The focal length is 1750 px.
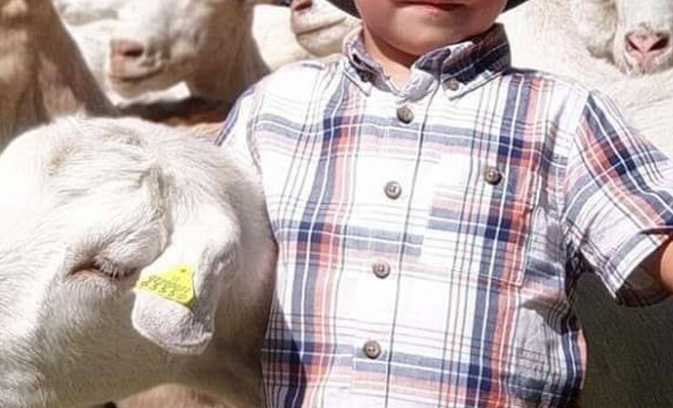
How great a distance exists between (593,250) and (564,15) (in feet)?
7.16

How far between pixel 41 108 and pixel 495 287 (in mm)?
2582

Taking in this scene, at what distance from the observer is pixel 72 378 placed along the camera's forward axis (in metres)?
2.31

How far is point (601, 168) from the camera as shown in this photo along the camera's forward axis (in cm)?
230

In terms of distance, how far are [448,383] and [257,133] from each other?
482mm

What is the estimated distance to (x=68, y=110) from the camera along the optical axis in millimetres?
4633

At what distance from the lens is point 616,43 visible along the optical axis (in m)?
5.01

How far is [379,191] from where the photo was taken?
2.32m

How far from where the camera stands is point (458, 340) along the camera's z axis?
2262 mm

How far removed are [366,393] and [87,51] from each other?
14.0ft

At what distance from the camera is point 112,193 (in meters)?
2.27

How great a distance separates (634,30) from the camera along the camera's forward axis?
5091 mm

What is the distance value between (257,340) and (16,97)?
2.32m

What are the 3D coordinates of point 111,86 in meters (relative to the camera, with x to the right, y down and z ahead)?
(-0.71, -0.37, 5.52)

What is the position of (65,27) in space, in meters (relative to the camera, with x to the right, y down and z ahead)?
(-0.76, -0.50, 4.88)

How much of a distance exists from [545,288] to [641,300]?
13cm

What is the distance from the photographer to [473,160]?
7.60ft

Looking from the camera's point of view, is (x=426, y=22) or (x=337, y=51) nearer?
(x=426, y=22)

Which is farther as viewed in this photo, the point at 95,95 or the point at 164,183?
the point at 95,95

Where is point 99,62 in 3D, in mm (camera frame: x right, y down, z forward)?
(-850, -507, 6264)

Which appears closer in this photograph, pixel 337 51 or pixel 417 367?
pixel 417 367
